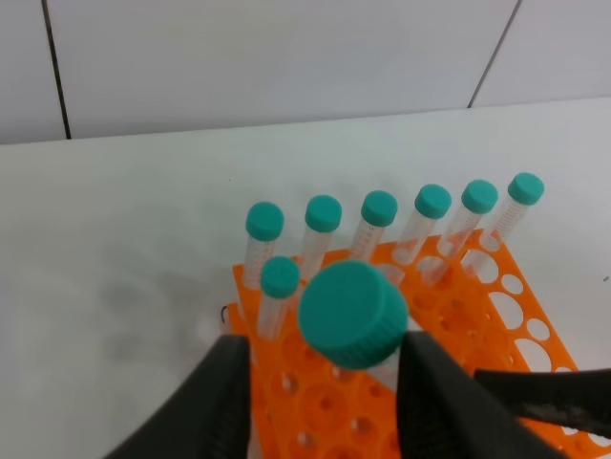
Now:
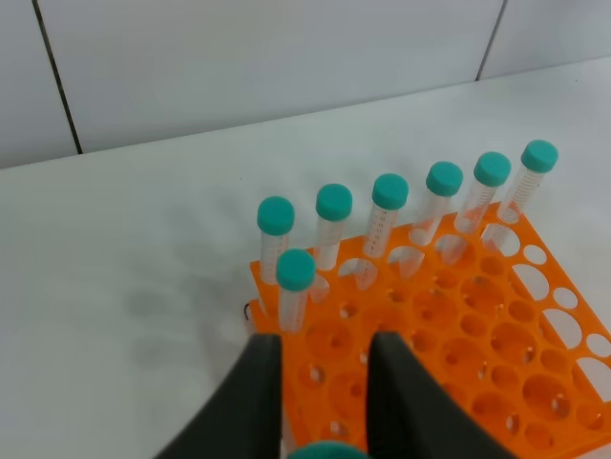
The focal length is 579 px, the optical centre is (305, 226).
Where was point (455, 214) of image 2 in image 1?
[439, 237]
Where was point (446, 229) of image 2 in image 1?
[428, 251]
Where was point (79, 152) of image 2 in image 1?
[68, 137]
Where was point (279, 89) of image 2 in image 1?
[277, 96]
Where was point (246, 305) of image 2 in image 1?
[224, 307]
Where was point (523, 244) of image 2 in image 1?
[502, 272]
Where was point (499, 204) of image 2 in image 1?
[482, 231]
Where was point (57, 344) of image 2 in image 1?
[30, 329]
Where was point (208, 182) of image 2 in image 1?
[198, 181]
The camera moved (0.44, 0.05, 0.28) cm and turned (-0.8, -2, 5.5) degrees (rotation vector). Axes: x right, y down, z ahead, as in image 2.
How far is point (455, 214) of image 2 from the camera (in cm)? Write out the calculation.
Match in image 1: (439, 237)
Lens distortion: small
Without the rotation = (439, 237) rotated by (0.8, 2, -5.5) degrees = (460, 215)
Disparity in x = 460 − 455 = 5 px, too small to triangulate
Estimated depth ≈ 42.1 cm
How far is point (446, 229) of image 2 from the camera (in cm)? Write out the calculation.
Match in image 1: (428, 251)
Lens distortion: small
Without the rotation = (428, 251) rotated by (0.8, 2, -5.5) degrees = (451, 230)
Disparity in x = 451 − 446 = 5 px, too small to triangulate
Estimated depth ≈ 40.9 cm
